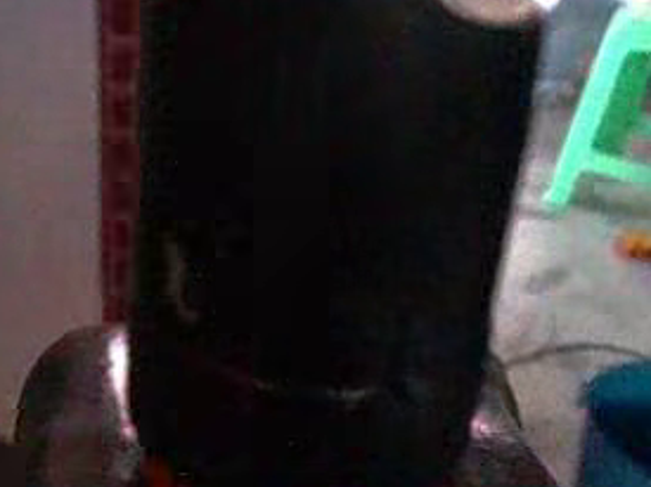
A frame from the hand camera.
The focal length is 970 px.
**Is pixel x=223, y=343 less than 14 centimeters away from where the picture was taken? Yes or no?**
Yes.

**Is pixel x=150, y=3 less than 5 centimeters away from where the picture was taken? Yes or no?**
No.

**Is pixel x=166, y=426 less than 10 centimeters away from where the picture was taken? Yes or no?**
Yes.

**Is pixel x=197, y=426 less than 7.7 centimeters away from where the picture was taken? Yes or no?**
Yes.

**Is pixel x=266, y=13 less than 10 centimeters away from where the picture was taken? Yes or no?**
Yes.

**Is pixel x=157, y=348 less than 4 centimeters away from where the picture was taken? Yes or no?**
No.

